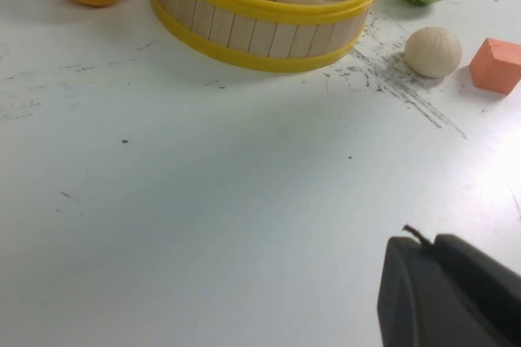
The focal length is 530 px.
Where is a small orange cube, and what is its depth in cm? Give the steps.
Pixel: (499, 67)
Edges: (492, 90), (505, 41)
Span in pixels = sqrt((505 - 492)^2 + (90 - 41)^2) = 51 px
Real span: about 4.8 cm
Depth = focal length * real span / span in pixels = 530 * 4.8 / 51 = 49.9 cm
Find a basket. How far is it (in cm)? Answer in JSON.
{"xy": [265, 35], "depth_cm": 45.0}
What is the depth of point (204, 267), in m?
0.333
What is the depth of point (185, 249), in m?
0.340
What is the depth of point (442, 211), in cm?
40.0
